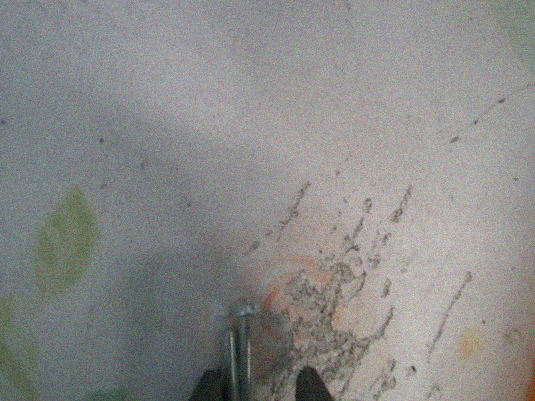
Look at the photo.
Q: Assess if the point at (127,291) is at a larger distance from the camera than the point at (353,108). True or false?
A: false
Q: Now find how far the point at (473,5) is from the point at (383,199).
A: 8.8 cm
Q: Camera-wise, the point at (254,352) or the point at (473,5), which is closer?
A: the point at (254,352)
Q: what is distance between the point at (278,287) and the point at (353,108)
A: 6.9 cm
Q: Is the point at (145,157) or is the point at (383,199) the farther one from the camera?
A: the point at (383,199)
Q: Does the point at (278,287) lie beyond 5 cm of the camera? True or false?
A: true
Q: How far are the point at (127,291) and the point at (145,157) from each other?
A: 4.0 cm
